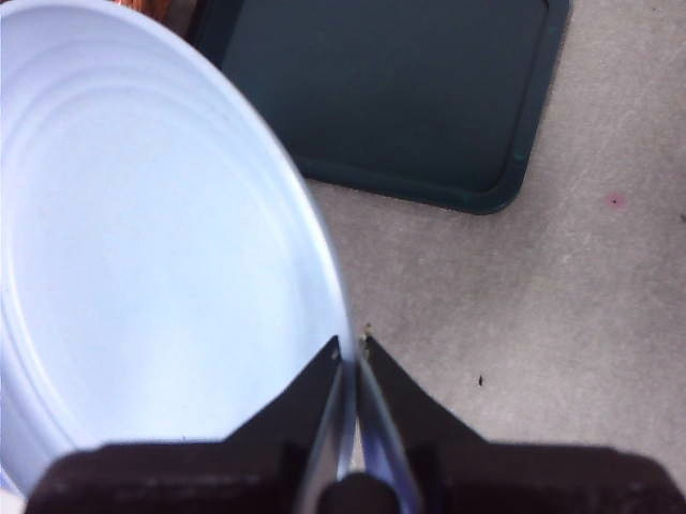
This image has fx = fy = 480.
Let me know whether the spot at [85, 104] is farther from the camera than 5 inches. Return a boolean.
true

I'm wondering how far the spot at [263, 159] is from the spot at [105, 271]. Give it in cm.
about 8 centimetres

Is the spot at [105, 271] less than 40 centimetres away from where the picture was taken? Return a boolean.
true

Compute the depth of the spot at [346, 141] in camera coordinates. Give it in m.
about 0.34 metres

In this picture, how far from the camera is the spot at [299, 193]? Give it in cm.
about 12 centimetres

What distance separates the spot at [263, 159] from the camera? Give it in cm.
about 13 centimetres

